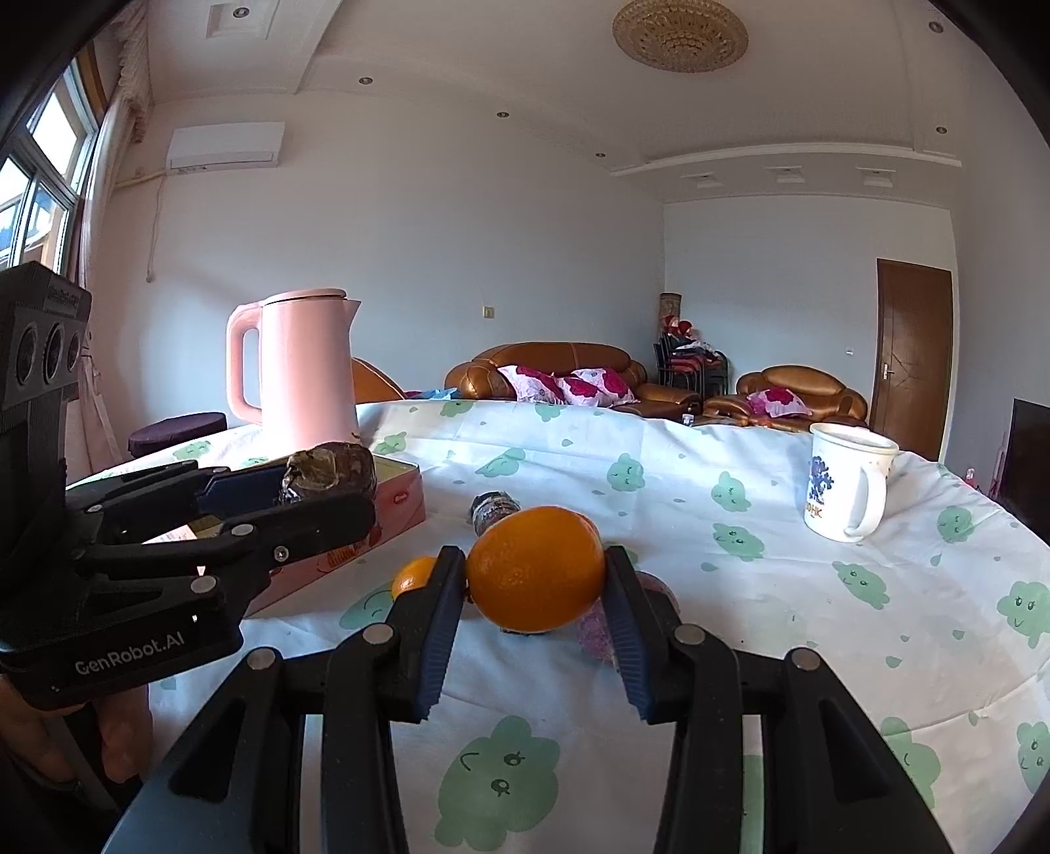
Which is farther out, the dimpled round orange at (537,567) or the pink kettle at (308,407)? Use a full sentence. Of the pair the dimpled round orange at (537,567) and the pink kettle at (308,407), the one farther out is the pink kettle.
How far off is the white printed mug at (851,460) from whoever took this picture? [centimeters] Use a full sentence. The estimated depth of the white printed mug at (851,460) from the camera is 26.8 cm.
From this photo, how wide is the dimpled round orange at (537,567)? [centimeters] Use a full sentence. To fit around the dimpled round orange at (537,567), the fingers should spread 3.8 cm.
